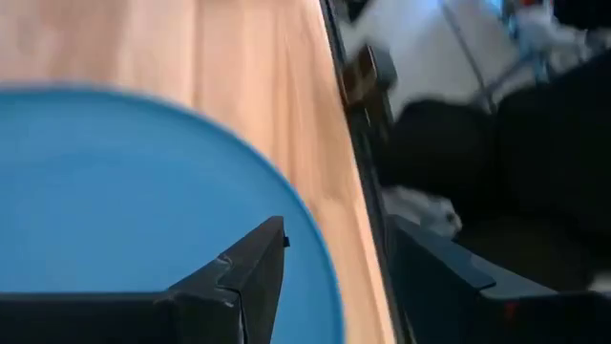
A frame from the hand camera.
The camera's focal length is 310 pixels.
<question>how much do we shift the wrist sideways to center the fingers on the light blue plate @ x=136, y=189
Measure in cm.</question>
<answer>Left by 11.2 cm</answer>
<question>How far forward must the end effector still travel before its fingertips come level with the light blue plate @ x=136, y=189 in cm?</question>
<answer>7.2 cm</answer>
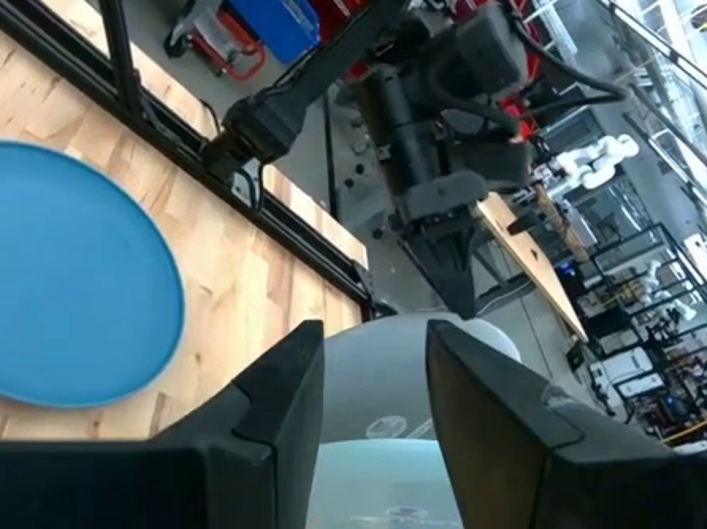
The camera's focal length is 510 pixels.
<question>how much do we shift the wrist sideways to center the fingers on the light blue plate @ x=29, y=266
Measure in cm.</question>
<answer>Left by 27.4 cm</answer>
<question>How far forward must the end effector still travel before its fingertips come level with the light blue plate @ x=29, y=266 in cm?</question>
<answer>31.9 cm</answer>
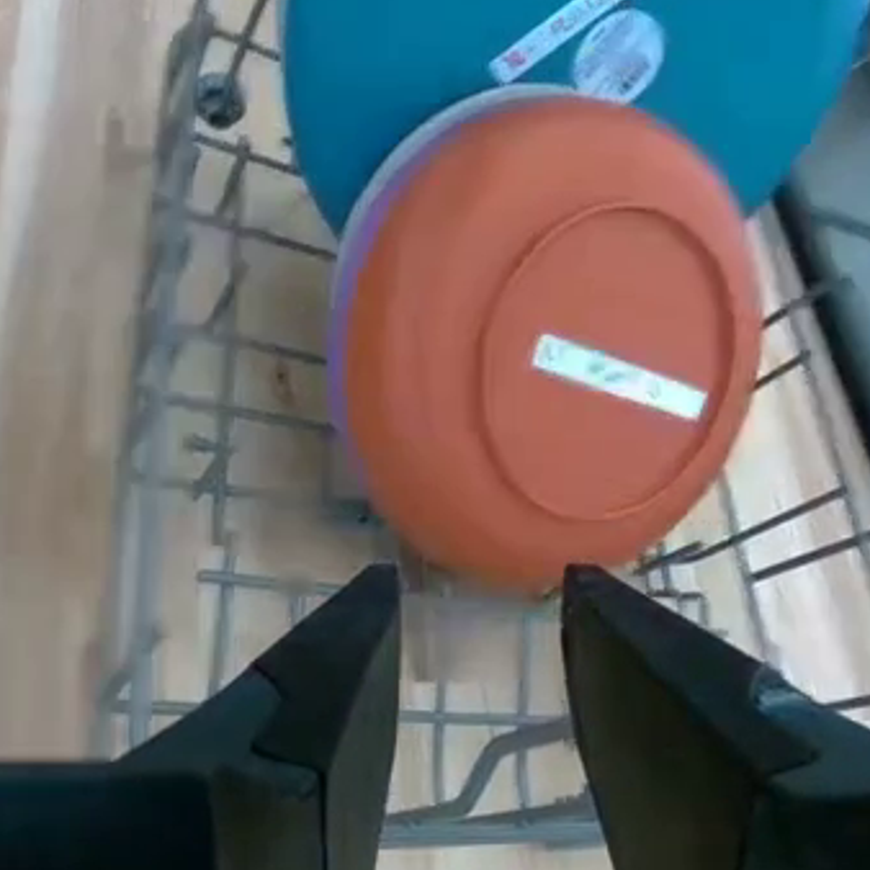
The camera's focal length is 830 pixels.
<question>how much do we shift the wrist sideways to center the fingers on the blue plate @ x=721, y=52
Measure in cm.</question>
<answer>Right by 12.4 cm</answer>
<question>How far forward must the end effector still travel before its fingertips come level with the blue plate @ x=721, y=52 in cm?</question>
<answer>29.2 cm</answer>
